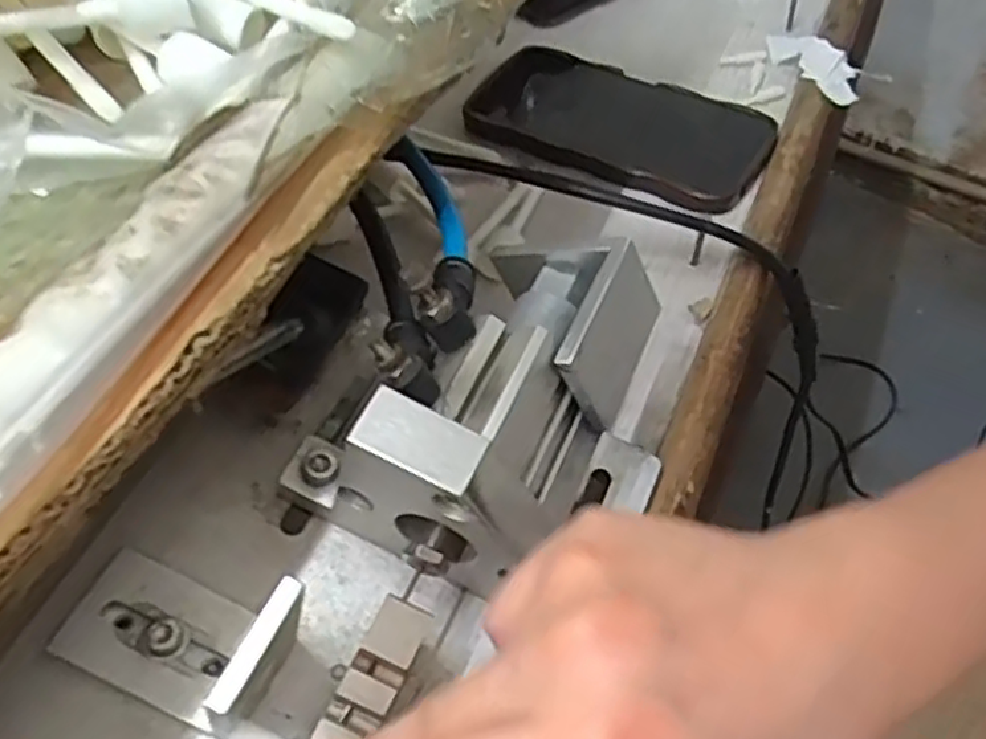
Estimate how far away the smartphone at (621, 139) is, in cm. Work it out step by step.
Edges: (479, 85), (761, 171)
Real size parallel to the image plane: about 16.6 cm
Size in pixels = sqrt((761 - 479)^2 + (171 - 85)^2) = 295 px
Focal length: about 880 px
Depth = focal length * real size / size in pixels = 880 * 16.6 / 295 = 49.5 cm
